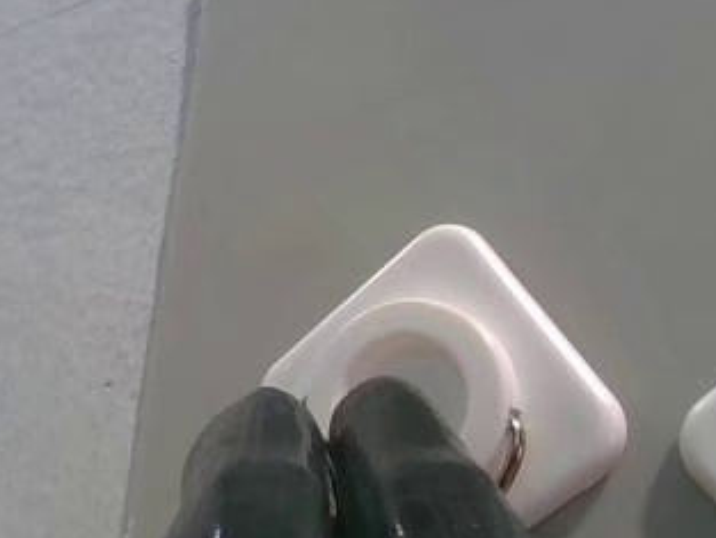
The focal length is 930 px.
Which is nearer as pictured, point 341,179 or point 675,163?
point 675,163

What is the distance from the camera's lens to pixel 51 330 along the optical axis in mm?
188

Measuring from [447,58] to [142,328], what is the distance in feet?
0.24

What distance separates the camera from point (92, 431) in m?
0.17

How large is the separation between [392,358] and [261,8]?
82 mm

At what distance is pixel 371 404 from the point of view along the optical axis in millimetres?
96

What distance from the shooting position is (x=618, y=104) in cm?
13.7

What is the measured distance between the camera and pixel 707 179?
0.13 metres

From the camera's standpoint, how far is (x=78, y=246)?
191 millimetres

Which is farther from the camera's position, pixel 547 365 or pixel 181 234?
pixel 181 234

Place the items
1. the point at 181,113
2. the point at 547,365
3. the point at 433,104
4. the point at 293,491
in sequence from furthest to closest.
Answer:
the point at 181,113 → the point at 433,104 → the point at 547,365 → the point at 293,491

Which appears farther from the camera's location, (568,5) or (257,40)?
(257,40)

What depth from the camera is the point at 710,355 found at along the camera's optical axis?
4.75 inches

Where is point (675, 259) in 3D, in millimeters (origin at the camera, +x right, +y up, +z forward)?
(40, 1, 127)

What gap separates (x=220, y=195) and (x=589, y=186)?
69 millimetres

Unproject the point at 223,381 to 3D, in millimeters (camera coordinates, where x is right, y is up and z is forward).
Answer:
(-24, -20, 161)

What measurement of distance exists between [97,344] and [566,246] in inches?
3.72

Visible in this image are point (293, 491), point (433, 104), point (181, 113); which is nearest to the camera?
point (293, 491)

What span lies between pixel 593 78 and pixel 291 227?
0.175 feet

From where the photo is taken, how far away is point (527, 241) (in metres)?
0.14

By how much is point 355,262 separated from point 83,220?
0.07 meters

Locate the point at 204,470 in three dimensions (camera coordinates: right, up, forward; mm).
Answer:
(-13, -17, 78)

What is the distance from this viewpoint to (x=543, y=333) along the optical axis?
0.13 metres
